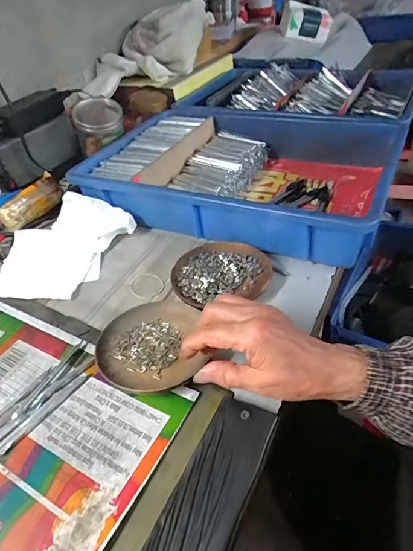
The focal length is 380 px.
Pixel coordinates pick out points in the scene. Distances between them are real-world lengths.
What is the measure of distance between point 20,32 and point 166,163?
0.416 meters

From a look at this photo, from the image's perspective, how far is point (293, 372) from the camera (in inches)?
11.63

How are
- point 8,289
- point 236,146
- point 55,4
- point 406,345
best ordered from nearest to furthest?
point 406,345 < point 8,289 < point 236,146 < point 55,4

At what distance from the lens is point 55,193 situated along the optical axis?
2.062 feet

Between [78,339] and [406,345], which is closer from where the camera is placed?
[406,345]

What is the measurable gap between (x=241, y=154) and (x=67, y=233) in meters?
0.295

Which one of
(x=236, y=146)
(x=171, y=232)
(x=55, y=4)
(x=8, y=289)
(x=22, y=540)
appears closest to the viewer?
(x=22, y=540)

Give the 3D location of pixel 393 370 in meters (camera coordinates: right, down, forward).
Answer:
(0.147, 0.074, 0.302)

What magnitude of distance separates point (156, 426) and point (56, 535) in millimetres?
100

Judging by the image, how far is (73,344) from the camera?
40.7 centimetres

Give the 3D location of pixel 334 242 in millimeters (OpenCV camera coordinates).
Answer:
(143, -37, 427)

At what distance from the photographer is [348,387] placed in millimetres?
297

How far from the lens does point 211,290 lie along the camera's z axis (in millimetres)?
435

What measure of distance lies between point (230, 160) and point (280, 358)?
40.4cm

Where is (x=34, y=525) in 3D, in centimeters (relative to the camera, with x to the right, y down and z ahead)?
(-12.5, 18.3, 28.2)

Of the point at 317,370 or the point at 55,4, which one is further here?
the point at 55,4

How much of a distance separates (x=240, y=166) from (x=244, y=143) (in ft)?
0.223

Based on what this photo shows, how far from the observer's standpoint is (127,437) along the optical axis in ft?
1.067

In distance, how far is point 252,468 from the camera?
0.288 metres

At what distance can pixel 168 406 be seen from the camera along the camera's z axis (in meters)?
0.342

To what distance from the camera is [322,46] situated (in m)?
1.194

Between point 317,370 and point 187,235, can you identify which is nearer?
point 317,370

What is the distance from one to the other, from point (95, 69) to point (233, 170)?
47.8 centimetres
